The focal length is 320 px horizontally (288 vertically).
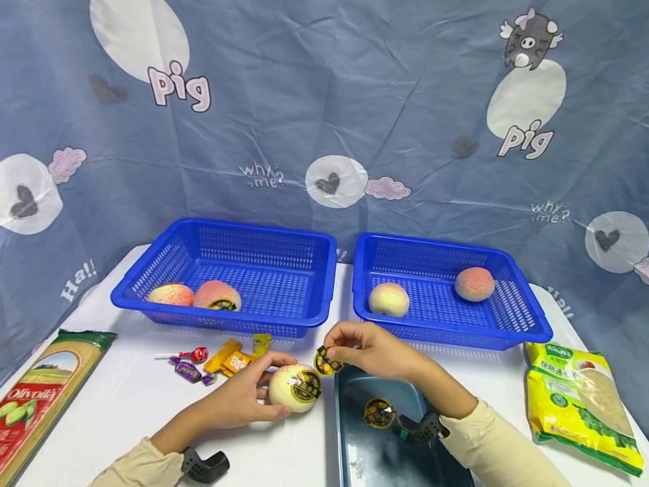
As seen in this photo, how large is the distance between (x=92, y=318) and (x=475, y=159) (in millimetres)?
779

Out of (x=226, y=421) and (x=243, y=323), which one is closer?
(x=226, y=421)

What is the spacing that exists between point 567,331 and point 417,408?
0.415m

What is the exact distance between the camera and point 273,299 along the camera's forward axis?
67.5 centimetres

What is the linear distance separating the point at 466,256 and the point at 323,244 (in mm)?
326

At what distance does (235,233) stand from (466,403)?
54.3 cm

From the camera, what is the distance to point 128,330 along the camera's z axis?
23.21 inches

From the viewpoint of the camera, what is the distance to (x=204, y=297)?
22.22 inches

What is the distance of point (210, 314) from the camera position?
1.691 feet

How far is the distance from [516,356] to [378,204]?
0.427 meters

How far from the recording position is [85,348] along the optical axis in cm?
52.8

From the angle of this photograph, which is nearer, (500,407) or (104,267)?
(500,407)

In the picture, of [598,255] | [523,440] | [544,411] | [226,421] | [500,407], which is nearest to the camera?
[523,440]

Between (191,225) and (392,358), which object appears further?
(191,225)

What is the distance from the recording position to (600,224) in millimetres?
629

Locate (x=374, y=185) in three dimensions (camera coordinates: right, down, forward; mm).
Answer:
(101, -130, 652)

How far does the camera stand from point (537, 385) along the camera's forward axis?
0.531 m

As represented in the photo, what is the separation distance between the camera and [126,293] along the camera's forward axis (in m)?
0.538

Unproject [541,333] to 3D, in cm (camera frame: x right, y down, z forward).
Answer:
(36.6, 17.0, 52.8)

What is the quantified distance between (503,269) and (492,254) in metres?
0.044

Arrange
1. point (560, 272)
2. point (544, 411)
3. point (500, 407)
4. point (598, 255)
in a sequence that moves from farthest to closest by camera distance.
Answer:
point (560, 272), point (598, 255), point (500, 407), point (544, 411)

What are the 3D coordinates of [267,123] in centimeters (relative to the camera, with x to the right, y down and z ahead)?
(-9.8, -23.2, 56.6)

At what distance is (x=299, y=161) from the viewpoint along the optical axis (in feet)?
2.027
